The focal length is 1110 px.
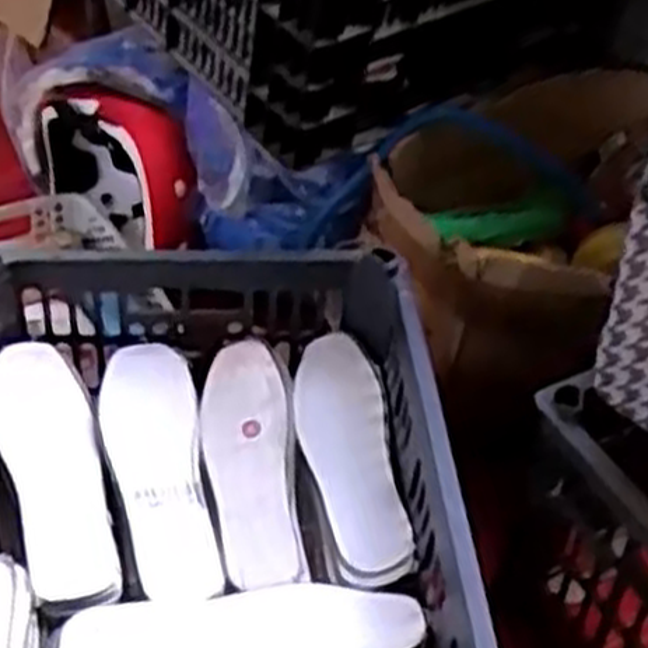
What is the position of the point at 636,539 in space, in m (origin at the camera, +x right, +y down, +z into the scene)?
(0.206, 0.142, 0.733)

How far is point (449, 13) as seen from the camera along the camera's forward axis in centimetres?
93.5

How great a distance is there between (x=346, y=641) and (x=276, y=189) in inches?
19.79

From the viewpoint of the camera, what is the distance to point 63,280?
2.745ft

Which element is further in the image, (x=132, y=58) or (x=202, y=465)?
(x=132, y=58)

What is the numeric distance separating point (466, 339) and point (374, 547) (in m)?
0.22

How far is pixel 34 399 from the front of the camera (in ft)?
2.80

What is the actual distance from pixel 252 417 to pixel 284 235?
25.5 centimetres

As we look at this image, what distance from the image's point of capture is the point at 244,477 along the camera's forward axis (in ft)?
2.72

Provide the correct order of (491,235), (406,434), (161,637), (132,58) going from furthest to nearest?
(132,58) → (491,235) → (406,434) → (161,637)

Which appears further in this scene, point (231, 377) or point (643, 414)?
point (231, 377)

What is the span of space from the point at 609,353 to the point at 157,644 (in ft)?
1.14

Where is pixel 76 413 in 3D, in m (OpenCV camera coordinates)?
(-0.188, 0.068, 0.842)

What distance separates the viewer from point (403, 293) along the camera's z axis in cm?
85.1

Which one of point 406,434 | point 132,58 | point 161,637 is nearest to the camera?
point 161,637

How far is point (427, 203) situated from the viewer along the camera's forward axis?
3.397 feet

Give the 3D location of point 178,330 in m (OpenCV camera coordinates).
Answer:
(-0.119, 0.006, 0.904)

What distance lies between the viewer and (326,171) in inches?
38.09

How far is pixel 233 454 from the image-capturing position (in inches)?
33.14

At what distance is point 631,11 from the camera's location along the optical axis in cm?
107.0

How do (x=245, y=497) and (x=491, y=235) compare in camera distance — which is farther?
(x=491, y=235)

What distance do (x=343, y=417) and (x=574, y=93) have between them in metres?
0.45
